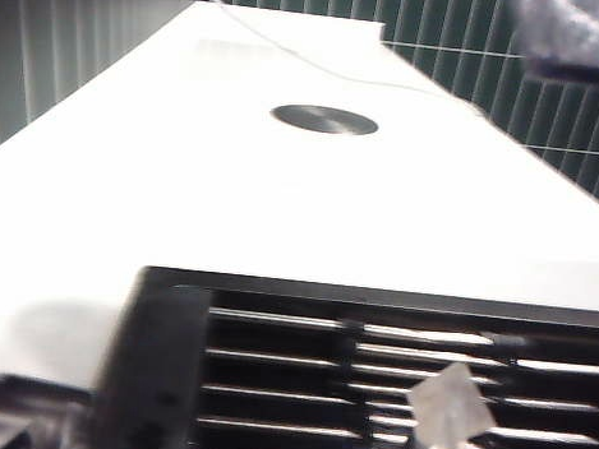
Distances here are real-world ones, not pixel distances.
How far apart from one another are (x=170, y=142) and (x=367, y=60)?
914 mm

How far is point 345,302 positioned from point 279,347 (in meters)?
0.055

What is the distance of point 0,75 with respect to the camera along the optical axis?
434 millimetres

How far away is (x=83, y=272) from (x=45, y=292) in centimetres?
3.4

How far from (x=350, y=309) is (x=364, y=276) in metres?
0.057

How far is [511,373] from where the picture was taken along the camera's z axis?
40.9 cm

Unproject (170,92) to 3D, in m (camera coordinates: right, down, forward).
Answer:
(-0.205, -0.210, 0.912)

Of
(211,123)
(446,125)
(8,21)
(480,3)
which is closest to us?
(8,21)

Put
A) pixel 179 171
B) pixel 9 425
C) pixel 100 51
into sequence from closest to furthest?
pixel 9 425 < pixel 179 171 < pixel 100 51

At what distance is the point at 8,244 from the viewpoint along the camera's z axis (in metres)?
0.419

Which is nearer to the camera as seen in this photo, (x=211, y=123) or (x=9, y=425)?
(x=9, y=425)

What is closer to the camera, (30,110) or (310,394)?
(310,394)

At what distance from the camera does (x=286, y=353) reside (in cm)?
40.1

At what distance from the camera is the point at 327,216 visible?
1.811 feet

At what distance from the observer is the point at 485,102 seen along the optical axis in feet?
6.738

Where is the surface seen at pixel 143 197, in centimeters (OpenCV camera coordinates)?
(-14.6, -2.6, 53.5)

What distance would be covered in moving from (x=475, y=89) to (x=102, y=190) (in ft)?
5.730

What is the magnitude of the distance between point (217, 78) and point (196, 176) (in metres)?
0.506

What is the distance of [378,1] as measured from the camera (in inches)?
74.30

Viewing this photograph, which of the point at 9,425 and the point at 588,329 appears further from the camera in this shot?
the point at 588,329

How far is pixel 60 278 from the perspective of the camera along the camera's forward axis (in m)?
0.389

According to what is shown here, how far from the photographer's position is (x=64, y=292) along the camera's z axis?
37.5 cm

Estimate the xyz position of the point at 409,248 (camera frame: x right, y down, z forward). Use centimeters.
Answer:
(9.6, 2.1, 51.4)
